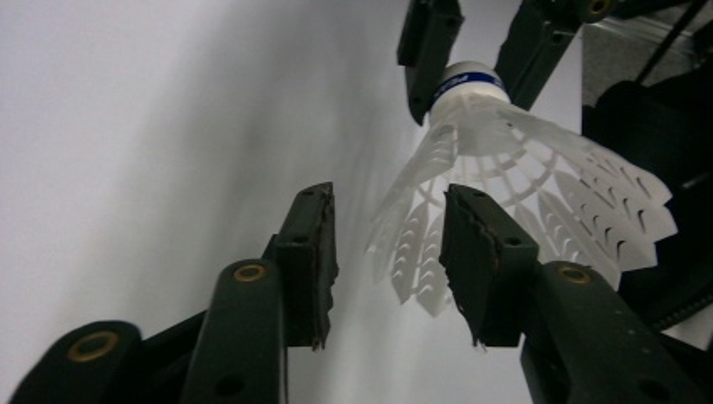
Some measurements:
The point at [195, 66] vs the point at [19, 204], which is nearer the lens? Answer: the point at [19, 204]
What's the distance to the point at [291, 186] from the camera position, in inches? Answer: 7.2 in
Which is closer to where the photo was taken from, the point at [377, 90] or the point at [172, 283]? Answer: the point at [172, 283]
